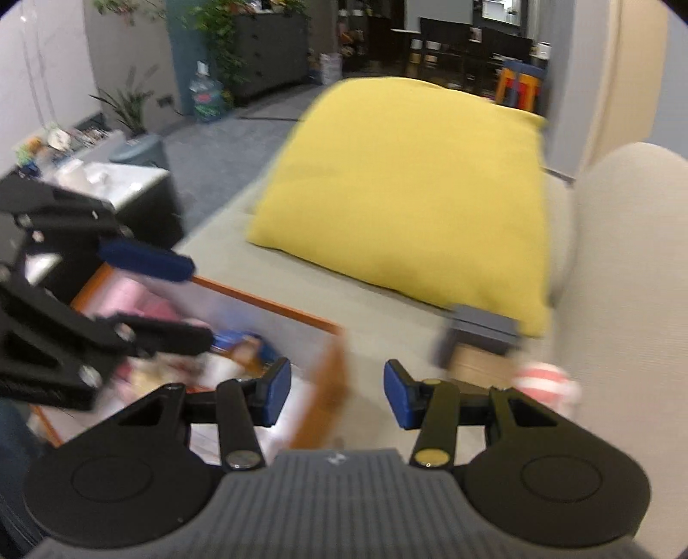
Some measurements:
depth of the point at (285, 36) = 292.1 centimeters
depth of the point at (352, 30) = 317.5 centimeters
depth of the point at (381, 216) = 38.5 centimeters
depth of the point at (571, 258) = 38.4 centimeters
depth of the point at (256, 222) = 46.8 centimeters
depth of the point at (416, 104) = 42.5 centimeters
